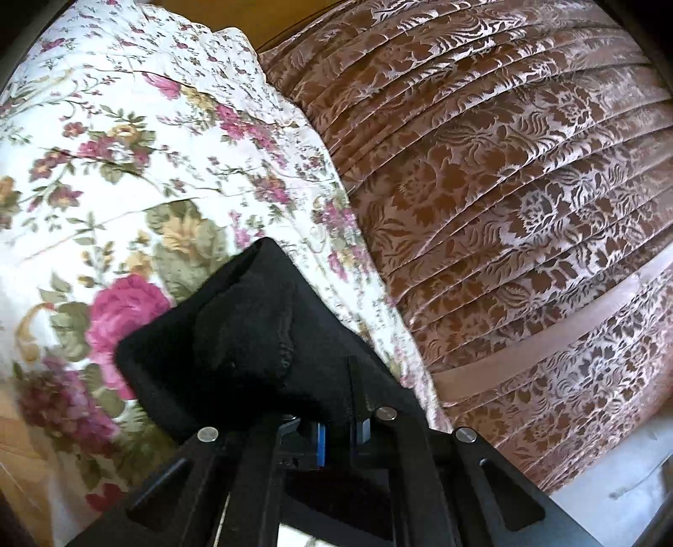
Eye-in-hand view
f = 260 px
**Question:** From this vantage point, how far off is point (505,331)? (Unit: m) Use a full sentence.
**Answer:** The camera sees point (505,331) at a depth of 0.633 metres.

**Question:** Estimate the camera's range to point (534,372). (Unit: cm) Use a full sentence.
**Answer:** Seen from the camera, point (534,372) lies at a depth of 60.0 centimetres.

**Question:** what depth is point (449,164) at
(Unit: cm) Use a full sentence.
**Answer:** From the viewpoint of this photo, point (449,164) is 47.4 centimetres away.

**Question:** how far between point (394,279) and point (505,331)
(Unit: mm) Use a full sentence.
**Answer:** The Euclidean distance from point (394,279) to point (505,331) measures 378 millimetres.

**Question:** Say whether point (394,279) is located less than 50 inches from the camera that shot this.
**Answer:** Yes

